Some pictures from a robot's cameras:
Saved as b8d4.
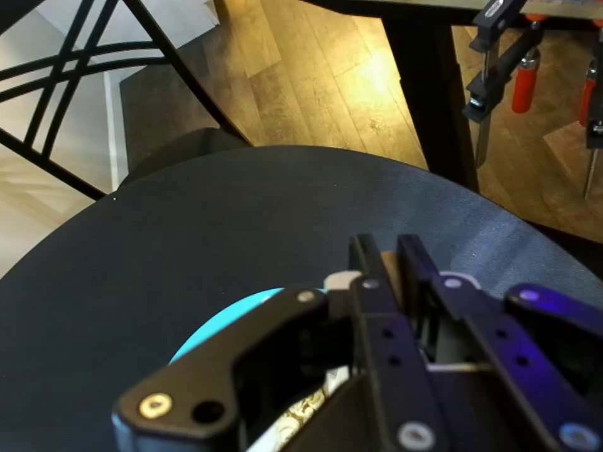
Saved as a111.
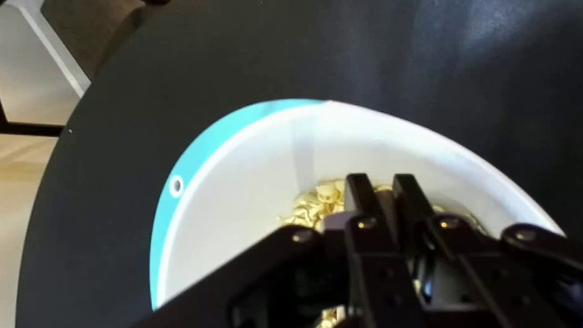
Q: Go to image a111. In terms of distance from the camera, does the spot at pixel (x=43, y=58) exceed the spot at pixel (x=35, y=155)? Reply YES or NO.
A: YES.
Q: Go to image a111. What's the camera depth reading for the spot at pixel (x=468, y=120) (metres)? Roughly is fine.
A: About 0.4 meters from the camera.
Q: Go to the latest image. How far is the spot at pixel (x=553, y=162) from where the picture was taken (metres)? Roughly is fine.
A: 0.3 meters, roughly.
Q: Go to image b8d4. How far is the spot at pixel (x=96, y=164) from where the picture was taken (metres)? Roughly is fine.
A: The spot at pixel (x=96, y=164) sits about 1.8 meters away.
